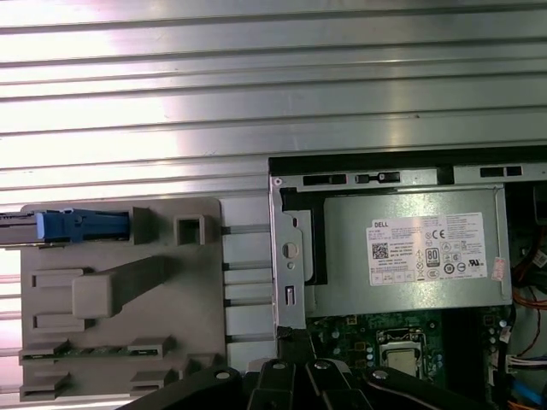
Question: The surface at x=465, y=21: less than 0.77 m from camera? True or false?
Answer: true

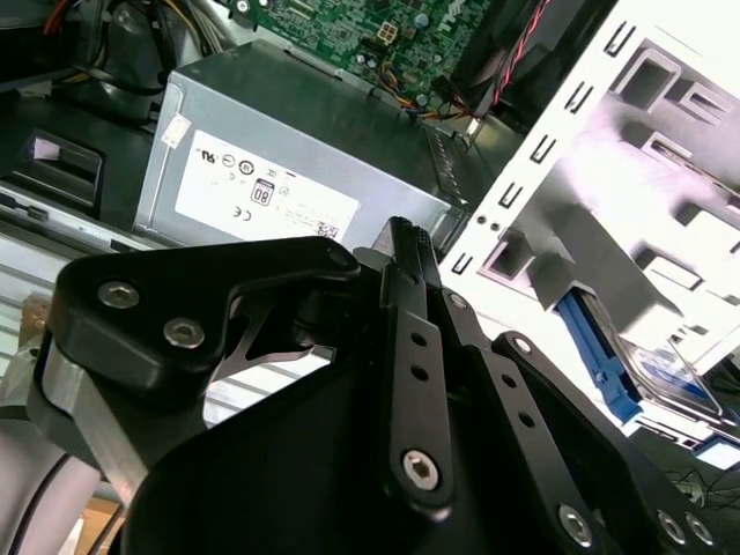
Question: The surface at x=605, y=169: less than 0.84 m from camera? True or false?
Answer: true

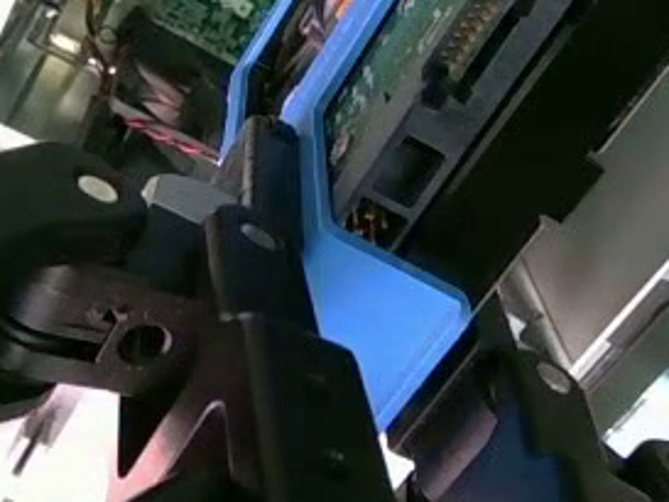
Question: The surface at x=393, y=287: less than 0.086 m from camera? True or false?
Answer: false

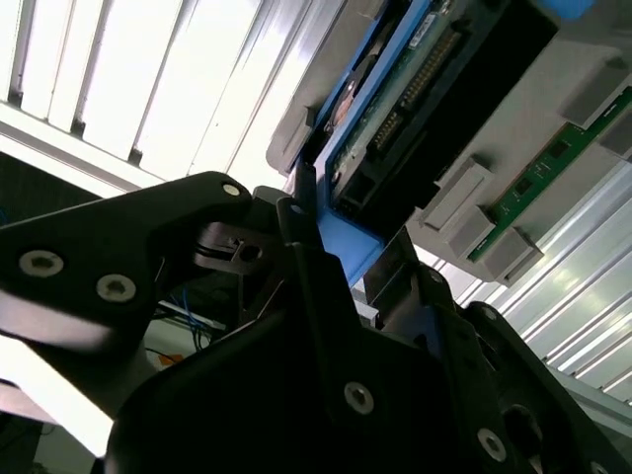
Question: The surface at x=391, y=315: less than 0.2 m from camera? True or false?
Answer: true

